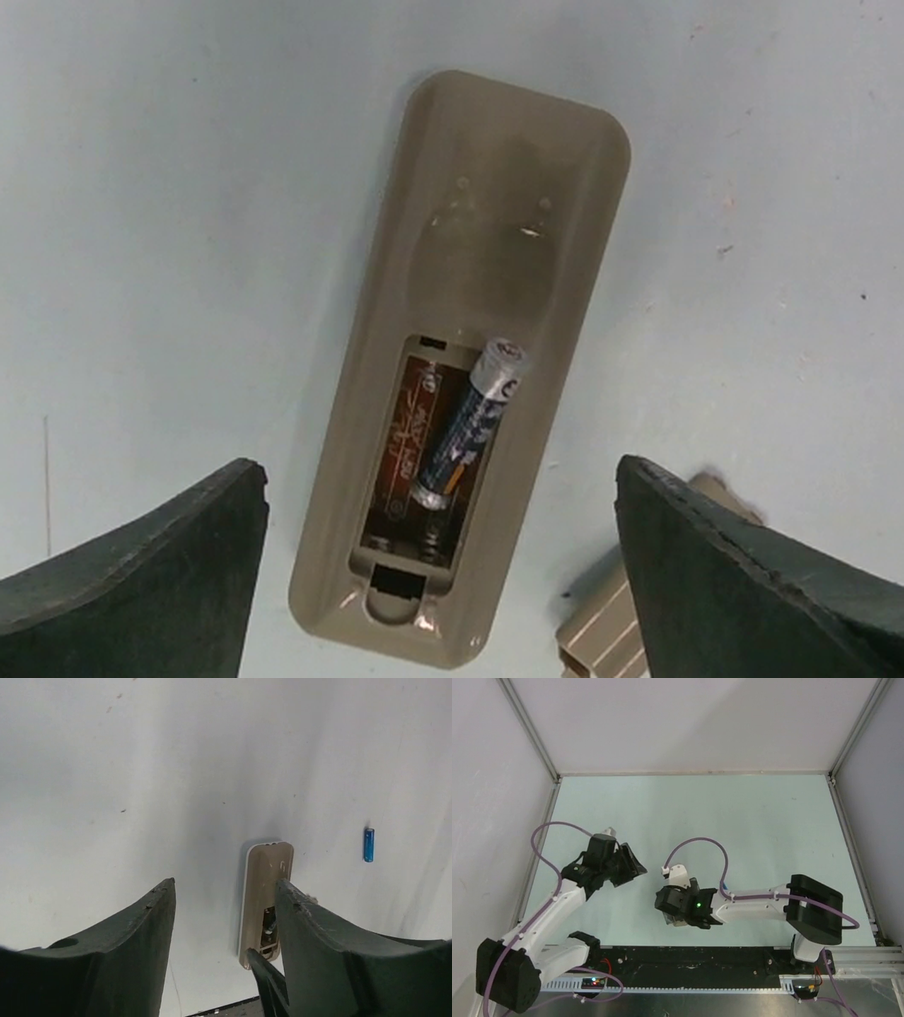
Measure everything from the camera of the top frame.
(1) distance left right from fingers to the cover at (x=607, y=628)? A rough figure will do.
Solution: right by 4 centimeters
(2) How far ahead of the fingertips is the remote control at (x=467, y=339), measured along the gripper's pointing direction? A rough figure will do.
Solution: 3 centimeters
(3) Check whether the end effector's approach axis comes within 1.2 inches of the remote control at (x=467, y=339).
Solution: yes
